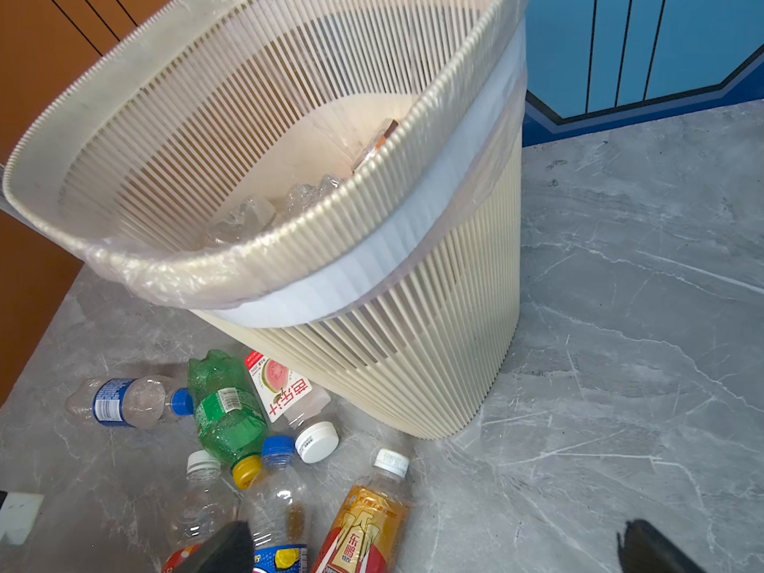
Gripper needs to line up with the cream slatted bin near (241, 99). Right or left?
(A) right (B) left
Answer: (B)
is the cream slatted bin near (241, 99) down or up from the green bottle in the photo? choose one
(A) down (B) up
Answer: (B)
Should the robot shift its gripper right or left to make more space between the gripper and the green bottle?
(A) right (B) left
Answer: (A)
